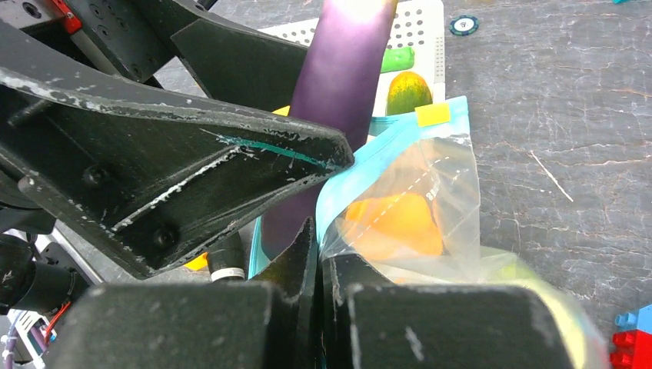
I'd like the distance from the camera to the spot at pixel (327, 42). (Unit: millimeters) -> I'd estimate 142mm.
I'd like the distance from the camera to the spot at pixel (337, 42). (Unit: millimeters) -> I'd estimate 141mm.
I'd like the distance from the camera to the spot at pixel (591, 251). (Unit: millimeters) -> I'd estimate 309mm.
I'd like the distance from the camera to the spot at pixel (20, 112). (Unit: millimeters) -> I'd estimate 88mm.
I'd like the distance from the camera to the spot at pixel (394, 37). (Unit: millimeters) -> I'd estimate 464mm.
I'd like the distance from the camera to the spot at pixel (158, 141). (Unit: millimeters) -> I'd estimate 101mm.
